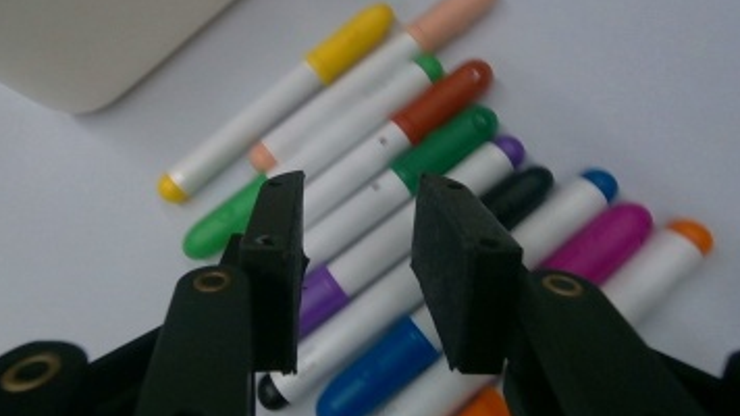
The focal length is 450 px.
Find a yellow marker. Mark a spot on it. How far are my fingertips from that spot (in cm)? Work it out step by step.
Where the fingertips would meet: at (351, 201), depth: about 11.2 cm
Yellow marker: at (339, 53), depth: about 20.7 cm
Ahead = object depth - fingertip depth = 20.7 - 11.2 = 9.5 cm
Right of the fingertips: about 0.2 cm
Down from the fingertips: about -6.2 cm
Straight-line distance = sqrt(ahead^2 + right^2 + down^2) = sqrt(9.5^2 + 0.2^2 + (-6.2)^2) = 11.3 cm
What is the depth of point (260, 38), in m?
0.236
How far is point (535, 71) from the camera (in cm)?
19.7
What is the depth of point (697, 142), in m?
0.173
